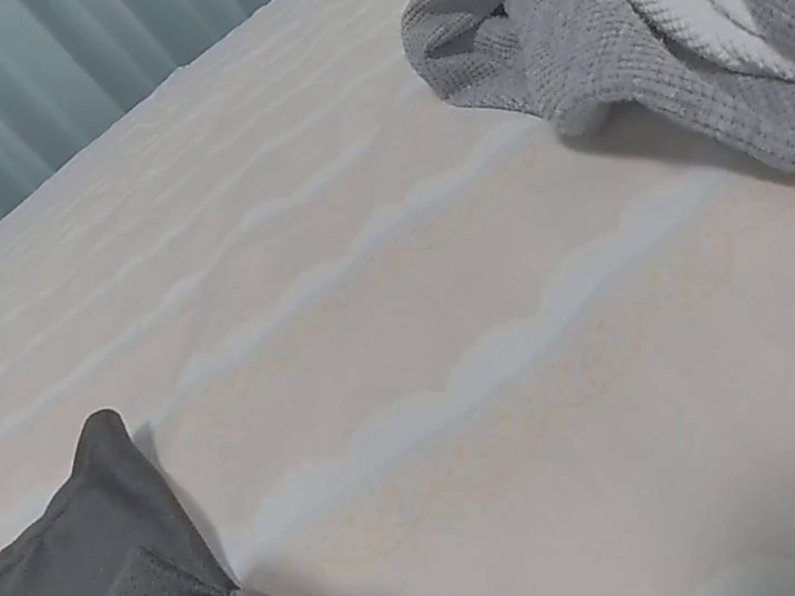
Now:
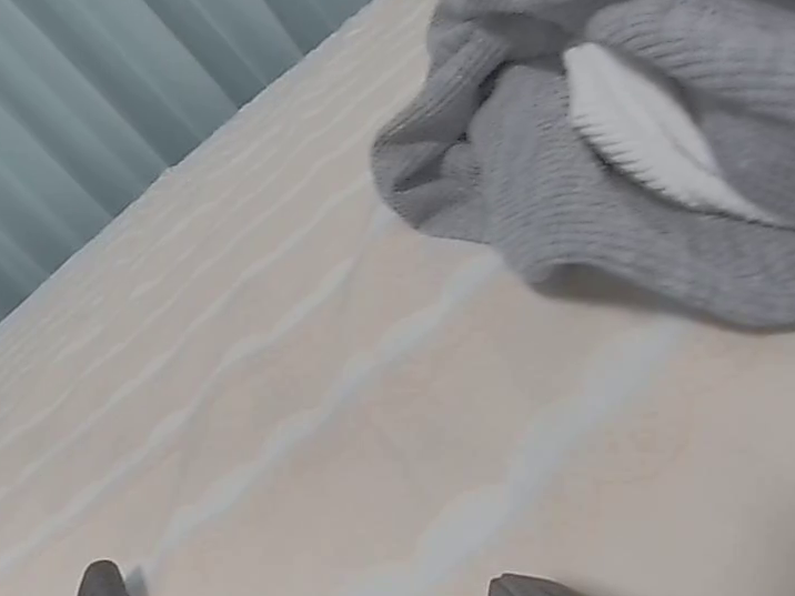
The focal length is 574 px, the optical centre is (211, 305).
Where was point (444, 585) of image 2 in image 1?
[479, 410]
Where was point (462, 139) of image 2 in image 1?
[497, 12]
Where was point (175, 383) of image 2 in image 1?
[189, 250]
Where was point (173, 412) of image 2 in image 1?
[186, 275]
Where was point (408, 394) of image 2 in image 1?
[435, 241]
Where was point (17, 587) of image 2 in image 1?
[18, 448]
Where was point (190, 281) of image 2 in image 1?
[204, 161]
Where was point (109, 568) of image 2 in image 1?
[112, 418]
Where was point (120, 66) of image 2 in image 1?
out of view
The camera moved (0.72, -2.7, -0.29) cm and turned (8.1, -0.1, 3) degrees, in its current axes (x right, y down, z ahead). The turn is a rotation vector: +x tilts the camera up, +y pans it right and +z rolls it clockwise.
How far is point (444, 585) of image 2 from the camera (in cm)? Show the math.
Match in image 1: (479, 410)
Lens distortion: too large to triangulate
Depth ≈ 11.9 cm
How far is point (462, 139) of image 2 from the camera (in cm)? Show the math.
Match in image 1: (497, 12)
Lens distortion: too large to triangulate
Depth ≈ 21.9 cm
